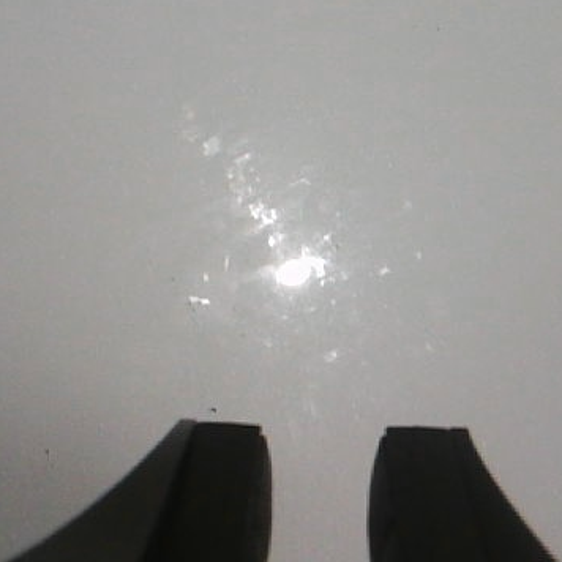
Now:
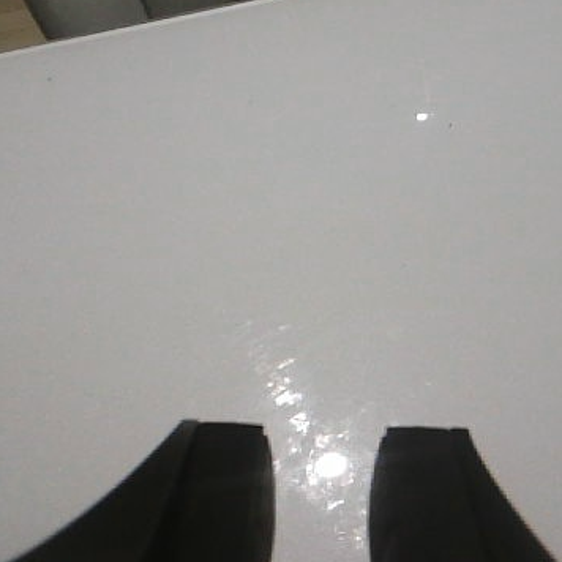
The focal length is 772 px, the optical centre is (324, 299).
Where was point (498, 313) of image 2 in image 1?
[535, 103]
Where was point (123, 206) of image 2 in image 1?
out of view
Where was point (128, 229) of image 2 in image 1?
out of view
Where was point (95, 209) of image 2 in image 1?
out of view
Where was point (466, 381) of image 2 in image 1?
[490, 171]
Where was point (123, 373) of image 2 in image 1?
[113, 111]
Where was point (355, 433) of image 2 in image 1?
[364, 209]
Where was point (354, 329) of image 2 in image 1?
[374, 99]
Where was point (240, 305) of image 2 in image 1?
[250, 55]
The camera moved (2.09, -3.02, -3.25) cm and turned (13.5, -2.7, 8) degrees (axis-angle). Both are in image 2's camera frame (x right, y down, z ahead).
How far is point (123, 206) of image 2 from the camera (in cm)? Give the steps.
Match in image 1: out of view, so can't triangulate
Depth ≈ 57.9 cm
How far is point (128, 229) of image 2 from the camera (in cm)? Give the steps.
Match in image 1: out of view, so can't triangulate
Depth ≈ 56.0 cm
